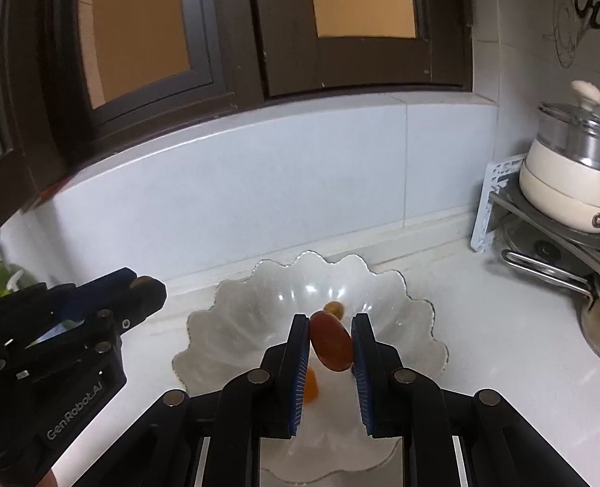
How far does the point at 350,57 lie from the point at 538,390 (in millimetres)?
505

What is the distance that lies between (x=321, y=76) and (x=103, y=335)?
0.38 m

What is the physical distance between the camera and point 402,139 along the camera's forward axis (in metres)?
0.35

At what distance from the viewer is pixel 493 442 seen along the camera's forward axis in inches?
1.57

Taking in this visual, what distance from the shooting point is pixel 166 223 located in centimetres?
35.0

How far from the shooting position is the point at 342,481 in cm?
20.0

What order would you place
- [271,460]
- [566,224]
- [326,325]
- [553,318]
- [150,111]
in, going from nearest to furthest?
[326,325] → [271,460] → [566,224] → [553,318] → [150,111]

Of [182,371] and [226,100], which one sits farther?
[226,100]

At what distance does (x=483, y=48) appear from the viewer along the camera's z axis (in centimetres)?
31.3

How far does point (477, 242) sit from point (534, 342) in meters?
0.19

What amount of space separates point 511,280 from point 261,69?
49.4 cm

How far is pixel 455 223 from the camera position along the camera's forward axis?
17.36 inches

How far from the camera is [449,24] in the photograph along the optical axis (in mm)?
309

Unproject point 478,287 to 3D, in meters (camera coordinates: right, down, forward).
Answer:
(0.268, 0.067, 0.366)

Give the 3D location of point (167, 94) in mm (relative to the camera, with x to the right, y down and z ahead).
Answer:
(-221, -238, 378)

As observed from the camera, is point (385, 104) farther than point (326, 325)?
Yes

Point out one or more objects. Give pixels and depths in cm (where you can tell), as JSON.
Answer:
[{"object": "small orange fruit", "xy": [335, 308]}, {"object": "reddish-brown oval fruit", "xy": [331, 342], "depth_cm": 11.0}, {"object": "bowl", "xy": [243, 302], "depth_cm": 36.1}]

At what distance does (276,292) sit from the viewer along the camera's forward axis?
375 millimetres
